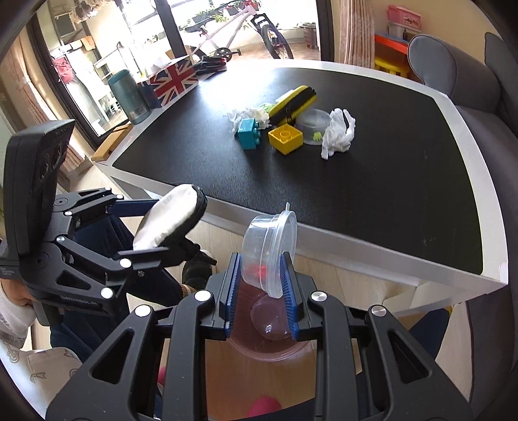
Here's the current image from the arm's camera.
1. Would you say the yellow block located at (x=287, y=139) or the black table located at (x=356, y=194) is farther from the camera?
As for the yellow block located at (x=287, y=139) and the black table located at (x=356, y=194), the farther away is the yellow block.
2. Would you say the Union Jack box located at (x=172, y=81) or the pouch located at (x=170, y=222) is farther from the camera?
As for the Union Jack box located at (x=172, y=81) and the pouch located at (x=170, y=222), the farther away is the Union Jack box.
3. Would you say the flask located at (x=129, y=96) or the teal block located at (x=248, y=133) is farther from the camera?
As for the flask located at (x=129, y=96) and the teal block located at (x=248, y=133), the farther away is the flask.
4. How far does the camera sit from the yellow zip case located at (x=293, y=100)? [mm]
The range from the camera to the yellow zip case located at (x=293, y=100) is 220 millimetres.
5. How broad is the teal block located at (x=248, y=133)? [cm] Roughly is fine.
The width across the teal block located at (x=248, y=133) works out to 3 centimetres.
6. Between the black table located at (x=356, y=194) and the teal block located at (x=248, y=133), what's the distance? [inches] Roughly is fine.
From the black table located at (x=356, y=194) to the teal block located at (x=248, y=133) it is 6 inches.
